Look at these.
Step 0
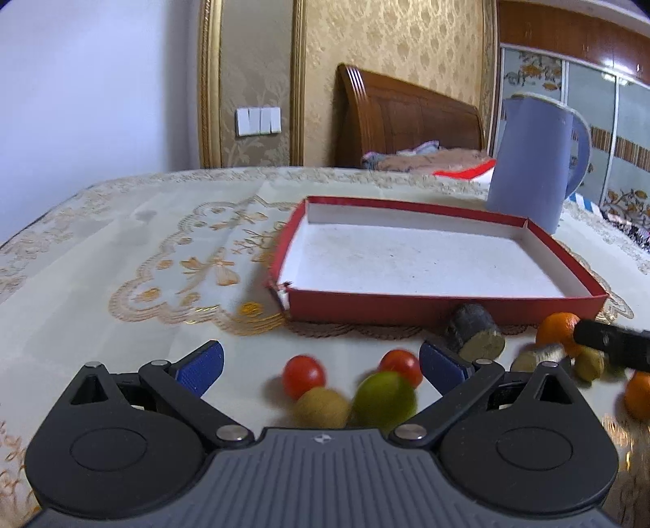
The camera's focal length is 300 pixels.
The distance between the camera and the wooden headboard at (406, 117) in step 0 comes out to 138.4 centimetres.
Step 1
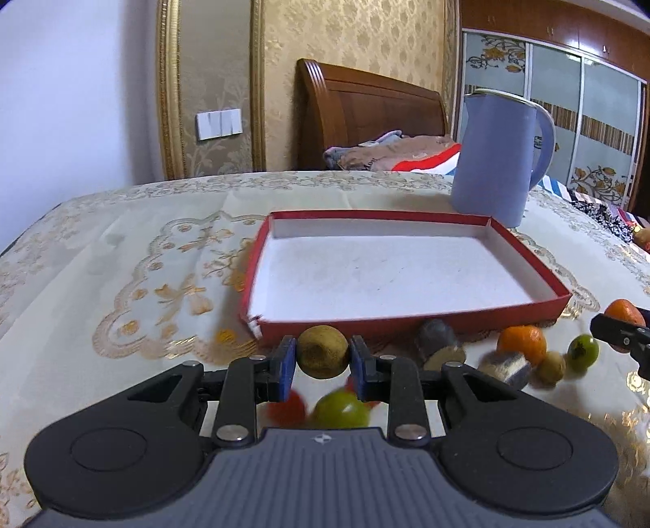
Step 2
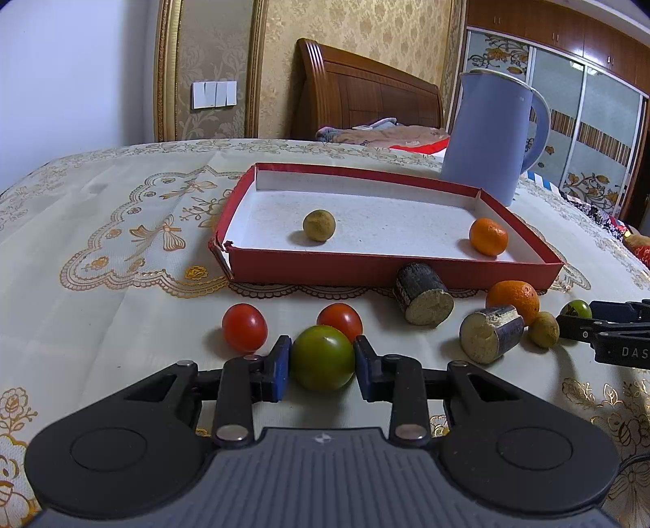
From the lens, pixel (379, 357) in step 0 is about 19.2 centimetres away.
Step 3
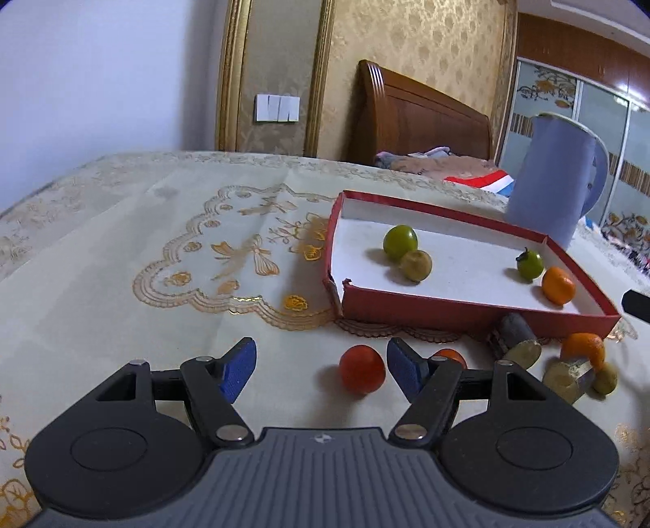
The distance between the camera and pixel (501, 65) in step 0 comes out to 248.9 centimetres.
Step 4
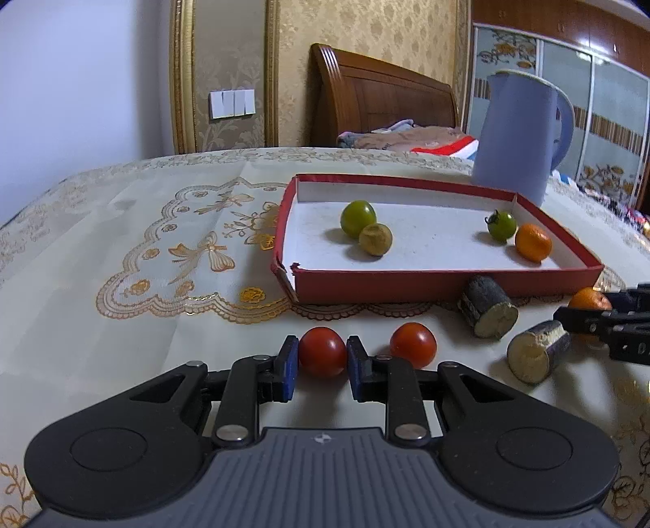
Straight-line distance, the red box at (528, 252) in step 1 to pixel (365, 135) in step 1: 127.9 centimetres.
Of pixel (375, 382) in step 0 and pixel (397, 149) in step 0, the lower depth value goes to pixel (375, 382) in step 0.
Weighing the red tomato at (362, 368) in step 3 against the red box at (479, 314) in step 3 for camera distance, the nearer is the red tomato.
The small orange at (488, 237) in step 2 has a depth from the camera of 27.5 centimetres.
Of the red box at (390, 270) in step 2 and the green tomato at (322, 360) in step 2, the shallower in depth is the green tomato.
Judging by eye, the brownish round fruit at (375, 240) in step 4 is 25.0 centimetres from the camera.
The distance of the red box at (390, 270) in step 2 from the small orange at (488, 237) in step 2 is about 14.2 centimetres.
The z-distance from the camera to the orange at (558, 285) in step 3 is 25.1 centimetres.
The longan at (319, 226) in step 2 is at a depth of 25.9 centimetres.
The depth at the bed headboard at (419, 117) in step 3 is 135.5 centimetres.
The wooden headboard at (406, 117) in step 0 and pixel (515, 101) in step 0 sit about 114.2 centimetres from each other.
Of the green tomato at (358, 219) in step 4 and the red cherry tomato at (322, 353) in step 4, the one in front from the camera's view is the red cherry tomato.
